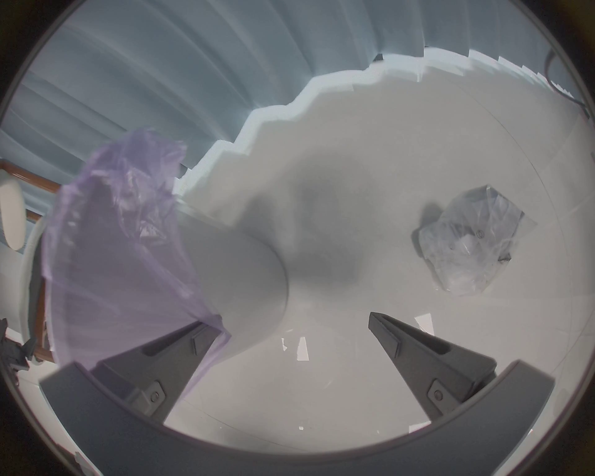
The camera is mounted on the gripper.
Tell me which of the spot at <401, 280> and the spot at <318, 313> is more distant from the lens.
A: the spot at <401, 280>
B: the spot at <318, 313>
B
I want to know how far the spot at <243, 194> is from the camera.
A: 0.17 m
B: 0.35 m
B
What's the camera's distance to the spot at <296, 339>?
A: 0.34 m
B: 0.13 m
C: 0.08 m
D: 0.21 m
D
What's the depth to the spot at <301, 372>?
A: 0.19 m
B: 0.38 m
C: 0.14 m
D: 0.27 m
A
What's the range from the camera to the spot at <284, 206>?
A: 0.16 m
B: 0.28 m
B
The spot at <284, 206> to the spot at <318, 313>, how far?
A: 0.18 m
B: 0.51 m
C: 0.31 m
A
